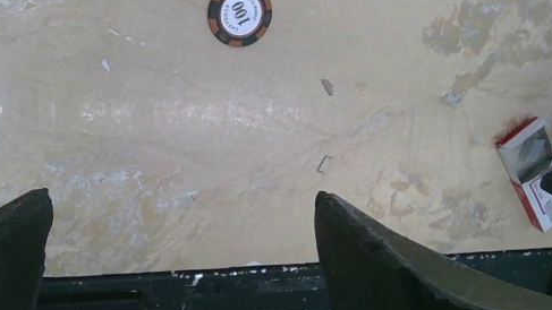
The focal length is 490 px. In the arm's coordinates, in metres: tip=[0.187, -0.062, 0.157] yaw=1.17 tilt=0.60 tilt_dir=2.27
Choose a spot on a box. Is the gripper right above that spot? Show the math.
Box: at (527, 155)
Going straight down, the gripper lands at: (118, 85)
Gap right in the image ≈ 0.338 m
Gap up in the image ≈ -0.084 m
Image right, in the arm's axes = (cos(yaw), sin(yaw)) = (cos(1.17), sin(1.17)) = (0.390, 0.921)
Image up, in the arm's axes = (-sin(yaw), cos(yaw)) = (-0.921, 0.390)
Move = gap right * image right + gap up * image up = 0.338 * (0.390, 0.921) + (-0.084) * (-0.921, 0.390) = (0.209, 0.279) m
Goal = tip + move = (0.187, -0.062) + (0.209, 0.279) = (0.396, 0.217) m
Distance to move = sqrt(0.209^2 + 0.279^2) = 0.349 m
Lined up (within 0.02 m)? 0.349 >= 0.02, so no
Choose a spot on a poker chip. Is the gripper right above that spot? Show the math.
Poker chip: at (239, 6)
Going straight down, the gripper lands at: (118, 85)
Gap right in the image ≈ 0.073 m
Gap up in the image ≈ 0.044 m
Image right, in the arm's axes = (cos(yaw), sin(yaw)) = (cos(1.17), sin(1.17)) = (0.390, 0.921)
Image up, in the arm's axes = (-sin(yaw), cos(yaw)) = (-0.921, 0.390)
Move = gap right * image right + gap up * image up = 0.073 * (0.390, 0.921) + 0.044 * (-0.921, 0.390) = (-0.012, 0.084) m
Goal = tip + move = (0.187, -0.062) + (-0.012, 0.084) = (0.175, 0.022) m
Distance to move = sqrt((-0.012)^2 + 0.084^2) = 0.085 m
Lined up (within 0.02 m)? 0.085 >= 0.02, so no
